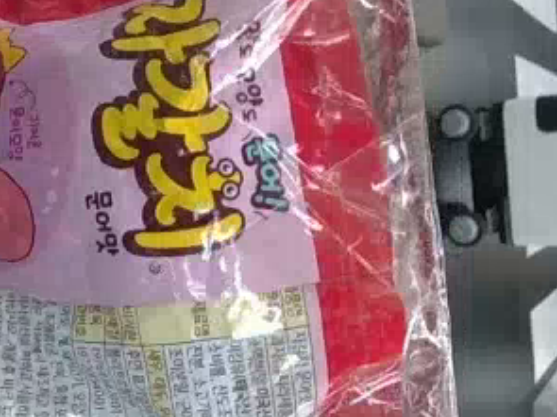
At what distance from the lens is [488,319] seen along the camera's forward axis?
15.227 feet

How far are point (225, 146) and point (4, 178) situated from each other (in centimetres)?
4.7

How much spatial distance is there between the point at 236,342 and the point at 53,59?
69mm

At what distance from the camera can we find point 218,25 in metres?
0.143

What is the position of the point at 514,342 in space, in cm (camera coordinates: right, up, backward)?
(150.0, -86.6, -508.4)

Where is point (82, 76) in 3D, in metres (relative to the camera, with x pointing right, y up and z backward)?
(-0.039, 0.027, -0.145)

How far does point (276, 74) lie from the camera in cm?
14.6

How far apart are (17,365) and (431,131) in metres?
3.819

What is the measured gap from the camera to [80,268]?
0.492 ft

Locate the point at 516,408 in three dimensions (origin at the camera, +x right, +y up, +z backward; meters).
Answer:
(1.495, -1.279, -5.031)

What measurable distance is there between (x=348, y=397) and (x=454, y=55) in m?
4.337

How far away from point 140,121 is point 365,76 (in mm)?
46

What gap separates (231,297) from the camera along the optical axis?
15.0 cm

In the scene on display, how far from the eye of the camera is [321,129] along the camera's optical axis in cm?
15.3

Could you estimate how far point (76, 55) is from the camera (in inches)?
5.74

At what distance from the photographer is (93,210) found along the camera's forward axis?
148 mm

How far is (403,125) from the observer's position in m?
0.159
